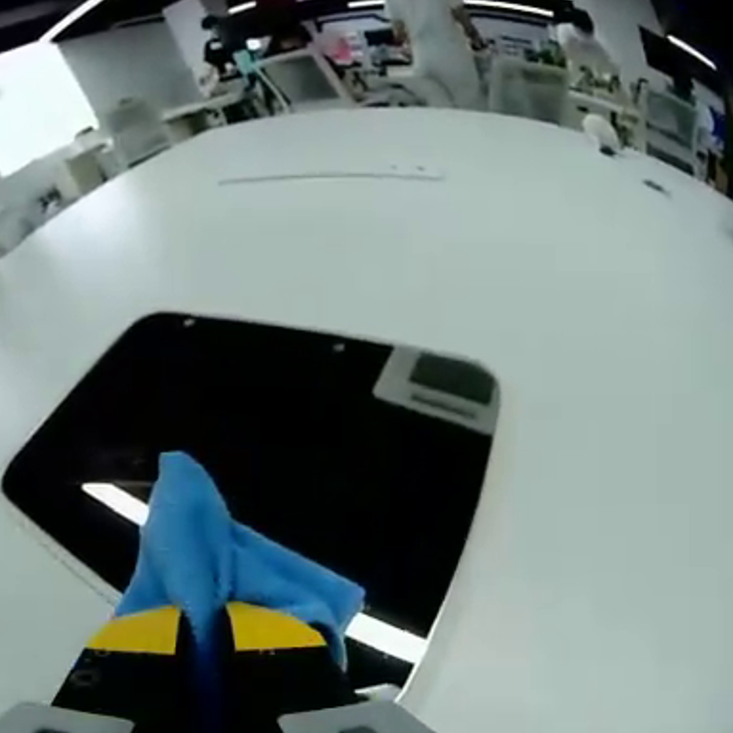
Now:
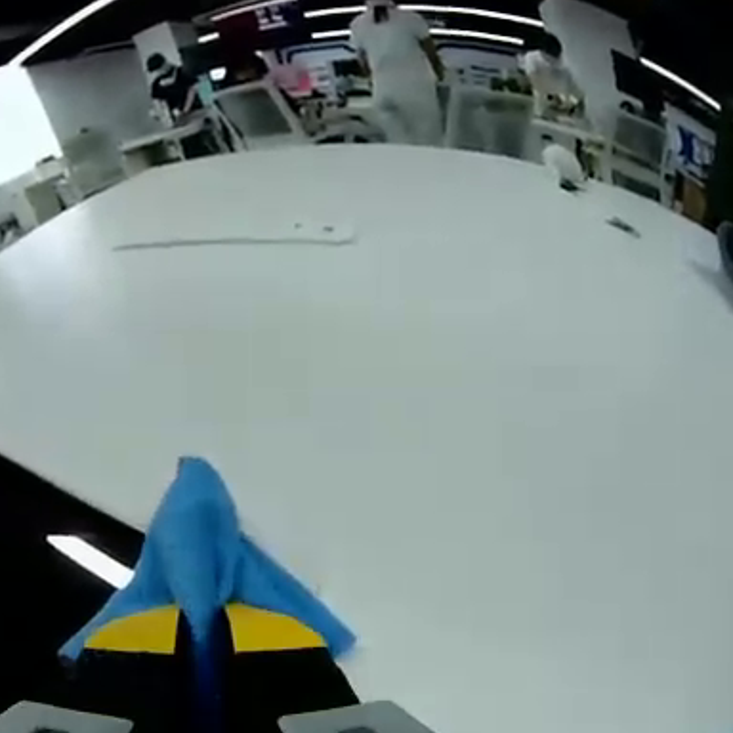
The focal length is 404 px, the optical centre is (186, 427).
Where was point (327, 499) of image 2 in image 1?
[487, 324]
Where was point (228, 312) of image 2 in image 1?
[359, 219]
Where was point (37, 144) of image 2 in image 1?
[73, 117]
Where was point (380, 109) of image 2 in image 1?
[422, 77]
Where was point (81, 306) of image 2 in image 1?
[208, 222]
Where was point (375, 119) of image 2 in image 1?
[417, 87]
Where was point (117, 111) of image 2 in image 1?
[153, 83]
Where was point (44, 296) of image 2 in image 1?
[160, 220]
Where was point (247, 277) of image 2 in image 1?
[364, 199]
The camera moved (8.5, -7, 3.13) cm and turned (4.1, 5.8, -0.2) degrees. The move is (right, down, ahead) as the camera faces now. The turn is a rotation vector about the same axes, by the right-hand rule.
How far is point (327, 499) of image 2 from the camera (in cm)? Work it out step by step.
Match in image 1: (487, 324)
Lens distortion: too large to triangulate
Depth: about 15.2 cm
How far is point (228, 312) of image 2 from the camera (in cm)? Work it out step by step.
Match in image 1: (359, 219)
Lens distortion: too large to triangulate
Depth: about 27.4 cm
